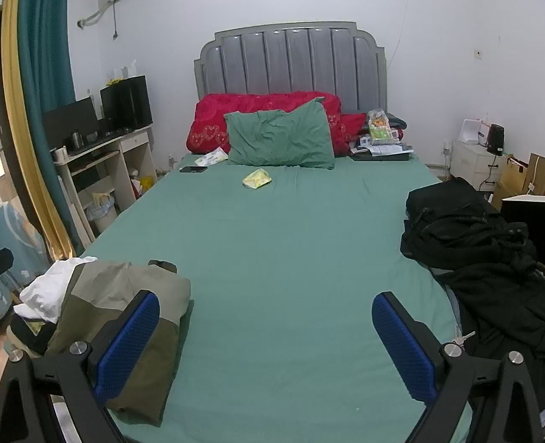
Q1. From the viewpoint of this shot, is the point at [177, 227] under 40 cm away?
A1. No.

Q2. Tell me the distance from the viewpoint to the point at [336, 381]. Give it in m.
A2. Approx. 0.375 m.

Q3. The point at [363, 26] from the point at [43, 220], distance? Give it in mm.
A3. Approx. 2585 mm.

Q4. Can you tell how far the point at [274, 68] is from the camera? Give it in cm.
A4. Approx. 162.6 cm.

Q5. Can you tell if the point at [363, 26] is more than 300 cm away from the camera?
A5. No.

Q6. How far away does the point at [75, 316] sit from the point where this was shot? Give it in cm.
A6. Approx. 39.3 cm.

